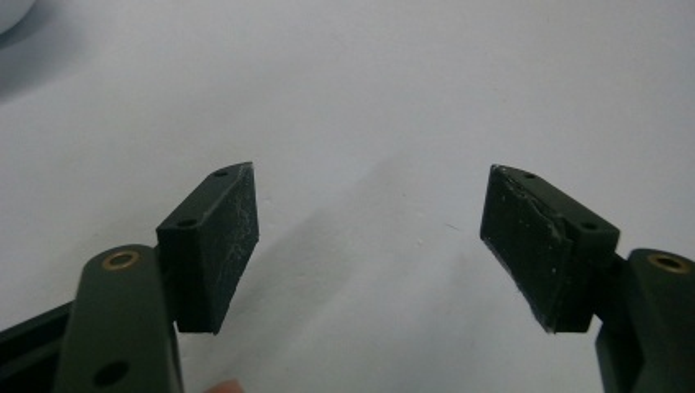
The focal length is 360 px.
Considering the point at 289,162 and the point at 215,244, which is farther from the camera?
the point at 289,162

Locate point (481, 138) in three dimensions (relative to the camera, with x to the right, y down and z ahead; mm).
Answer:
(65, -28, 173)

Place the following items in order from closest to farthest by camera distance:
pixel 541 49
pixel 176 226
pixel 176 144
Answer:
pixel 176 226 < pixel 176 144 < pixel 541 49

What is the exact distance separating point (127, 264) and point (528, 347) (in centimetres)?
13.6

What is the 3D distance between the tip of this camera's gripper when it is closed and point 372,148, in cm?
5.5

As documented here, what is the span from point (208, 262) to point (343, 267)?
0.067m

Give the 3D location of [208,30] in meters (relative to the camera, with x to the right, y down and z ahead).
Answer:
(-0.067, -0.081, 0.172)

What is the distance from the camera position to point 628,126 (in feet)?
0.636

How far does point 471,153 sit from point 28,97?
0.189 m

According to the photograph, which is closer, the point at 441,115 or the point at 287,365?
the point at 287,365

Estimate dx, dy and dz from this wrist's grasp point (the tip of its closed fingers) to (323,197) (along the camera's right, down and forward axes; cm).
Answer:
(-1.4, 0.5, 3.8)

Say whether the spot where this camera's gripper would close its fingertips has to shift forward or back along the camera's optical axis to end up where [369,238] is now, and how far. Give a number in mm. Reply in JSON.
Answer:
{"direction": "forward", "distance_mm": 34}

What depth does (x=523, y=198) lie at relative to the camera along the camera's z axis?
0.088 meters

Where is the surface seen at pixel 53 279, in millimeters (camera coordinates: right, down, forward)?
(-98, 27, 117)

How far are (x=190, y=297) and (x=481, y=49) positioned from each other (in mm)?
194

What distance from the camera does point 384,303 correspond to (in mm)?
132

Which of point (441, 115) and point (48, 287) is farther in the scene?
point (441, 115)

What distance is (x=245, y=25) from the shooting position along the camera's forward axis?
177 mm

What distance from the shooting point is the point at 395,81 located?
17.8cm

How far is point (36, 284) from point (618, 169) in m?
0.252

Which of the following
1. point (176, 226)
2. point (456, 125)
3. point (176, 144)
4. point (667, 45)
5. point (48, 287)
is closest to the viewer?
point (176, 226)

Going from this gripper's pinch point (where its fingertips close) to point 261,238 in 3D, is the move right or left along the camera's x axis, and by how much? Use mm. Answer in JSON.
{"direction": "left", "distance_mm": 37}

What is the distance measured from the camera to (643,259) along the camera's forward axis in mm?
69

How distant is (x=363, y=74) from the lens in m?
0.176

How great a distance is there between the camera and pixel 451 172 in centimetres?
16.1

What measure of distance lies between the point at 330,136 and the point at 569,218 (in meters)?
0.104

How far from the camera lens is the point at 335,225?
14.1 cm
